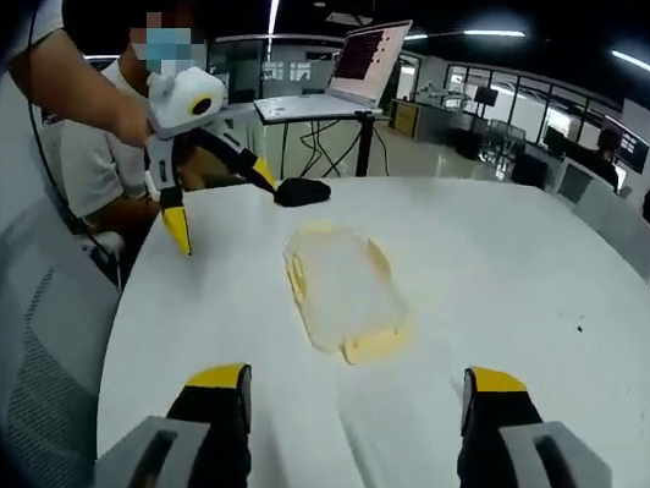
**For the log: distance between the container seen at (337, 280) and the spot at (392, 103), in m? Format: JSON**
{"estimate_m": 5.125}

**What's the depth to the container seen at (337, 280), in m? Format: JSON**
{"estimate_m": 0.297}

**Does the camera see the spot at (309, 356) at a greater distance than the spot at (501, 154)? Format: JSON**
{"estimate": false}

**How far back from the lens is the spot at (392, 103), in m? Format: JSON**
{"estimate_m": 4.391}

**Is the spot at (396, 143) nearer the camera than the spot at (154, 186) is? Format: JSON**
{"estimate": false}

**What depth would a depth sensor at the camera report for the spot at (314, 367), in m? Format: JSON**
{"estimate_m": 0.209}

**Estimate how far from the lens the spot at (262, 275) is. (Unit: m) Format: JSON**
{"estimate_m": 0.298}

